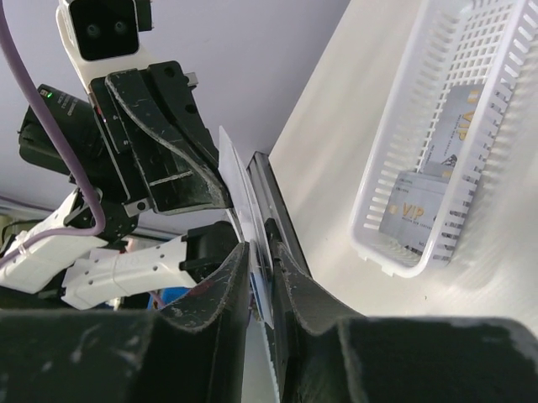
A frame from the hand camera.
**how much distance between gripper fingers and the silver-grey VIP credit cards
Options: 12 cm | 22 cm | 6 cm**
22 cm

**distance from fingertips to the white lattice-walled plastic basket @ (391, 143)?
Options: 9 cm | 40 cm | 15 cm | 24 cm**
24 cm

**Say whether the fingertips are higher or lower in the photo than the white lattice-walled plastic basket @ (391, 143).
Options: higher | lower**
lower

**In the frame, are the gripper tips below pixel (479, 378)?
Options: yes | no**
no

